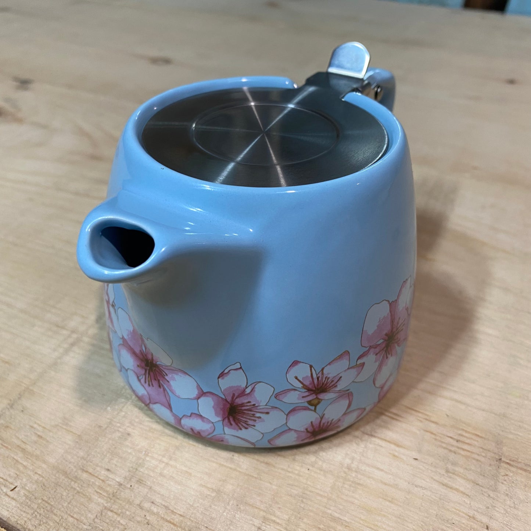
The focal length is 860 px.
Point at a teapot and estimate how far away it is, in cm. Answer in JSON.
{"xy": [258, 253], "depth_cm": 28.5}
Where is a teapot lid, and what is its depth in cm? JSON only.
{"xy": [269, 132], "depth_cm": 32.7}
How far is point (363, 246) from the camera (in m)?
0.295
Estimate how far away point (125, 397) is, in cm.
35.6
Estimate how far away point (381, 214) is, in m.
0.297
